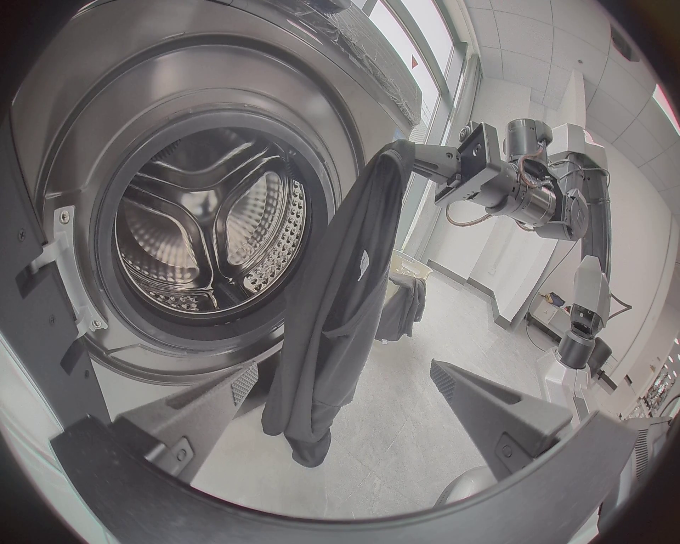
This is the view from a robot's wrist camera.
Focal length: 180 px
Q1. Distance of the spot at x=216, y=203 from the lens? A rough figure will do. Answer in a sentence.
A1. The spot at x=216, y=203 lies at roughly 368 mm from the camera.

Q2. How far away does the spot at x=493, y=284 sit from the point where this was shot? A rough figure will do. Answer in a sentence.
A2. The picture puts the spot at x=493, y=284 at a depth of 2075 mm.

Q3. Which is closest to the camera between the spot at x=439, y=256 and the spot at x=309, y=124? Answer in a sentence.
A3. Comparing how far the spot at x=439, y=256 and the spot at x=309, y=124 are from the camera, the nearer is the spot at x=309, y=124.

Q4. What's the 3D distance the spot at x=416, y=349 to the spot at x=439, y=256? A rough figure will do. Answer in a sentence.
A4. The Euclidean distance from the spot at x=416, y=349 to the spot at x=439, y=256 measures 1784 mm.

Q5. From this vantage point, how far off is the spot at x=416, y=349? A rough figure will do. Answer in a sentence.
A5. The spot at x=416, y=349 lies at roughly 835 mm from the camera.

Q6. I want to know how far the spot at x=363, y=109 is from the camera. A rough figure will do. Answer in a sentence.
A6. The camera's distance to the spot at x=363, y=109 comes out to 204 mm.

Q7. Depth to the spot at x=181, y=234, please. A rough figure will do. Answer in a sentence.
A7. The estimated depth of the spot at x=181, y=234 from the camera is 350 mm.

Q8. What is the true 3D distance from the spot at x=309, y=124 to the spot at x=181, y=234? A rough figure will do. Answer in a sentence.
A8. The distance of the spot at x=309, y=124 from the spot at x=181, y=234 is about 390 mm.

